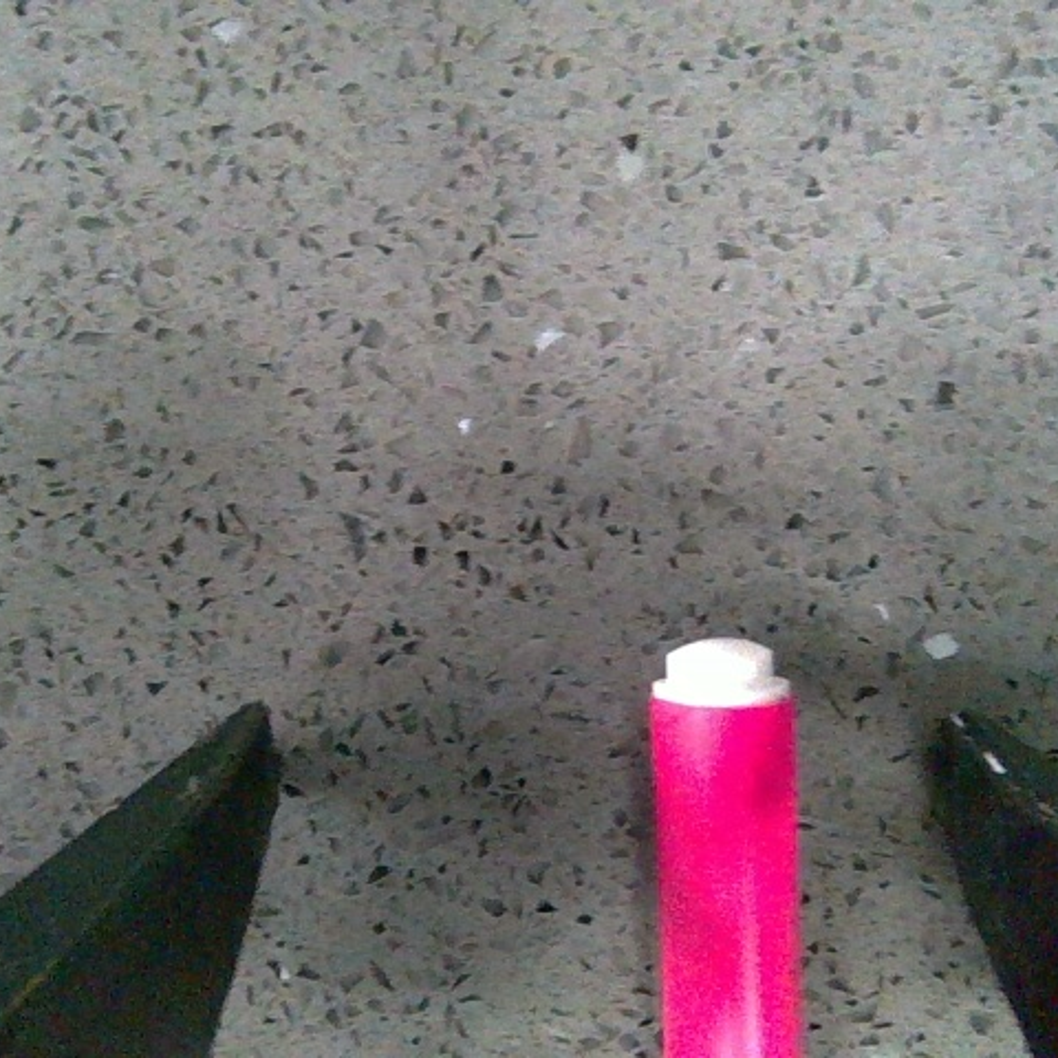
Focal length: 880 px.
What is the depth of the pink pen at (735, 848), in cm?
9.5
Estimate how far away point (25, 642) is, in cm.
10.8
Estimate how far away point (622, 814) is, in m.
0.10
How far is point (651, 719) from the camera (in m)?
0.10
